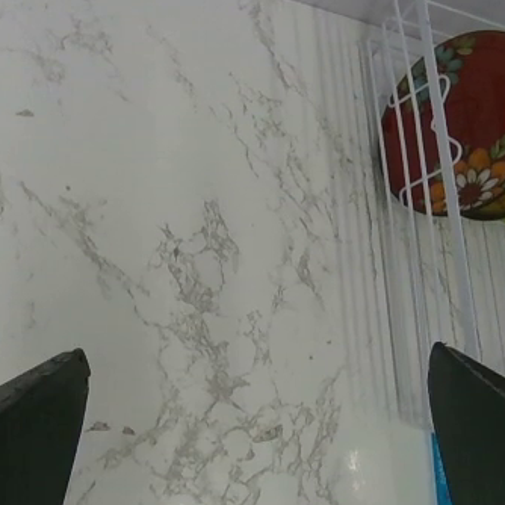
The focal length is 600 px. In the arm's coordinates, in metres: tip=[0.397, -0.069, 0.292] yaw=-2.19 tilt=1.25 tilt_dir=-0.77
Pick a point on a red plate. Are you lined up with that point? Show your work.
Red plate: pixel (502, 103)
Where the gripper would land if it went straight down: (81, 442)
Gap right in the picture ≈ 0.284 m
Gap up in the picture ≈ 0.263 m
Picture right, in the arm's axes = (cos(yaw), sin(yaw)) = (cos(-2.19), sin(-2.19)) = (-0.580, -0.814)
Picture up, in the arm's axes = (-sin(yaw), cos(yaw)) = (0.814, -0.580)
Move = gap right * picture right + gap up * picture up = 0.284 * (-0.580, -0.814) + 0.263 * (0.814, -0.580) = (0.049, -0.384) m
New position = tip + move = (0.397, -0.069) + (0.049, -0.384) = (0.446, -0.453) m
Distance to move = sqrt(0.049^2 + (-0.384)^2) = 0.387 m
Lined up (within 0.02 m)? 0.387 >= 0.02, so no
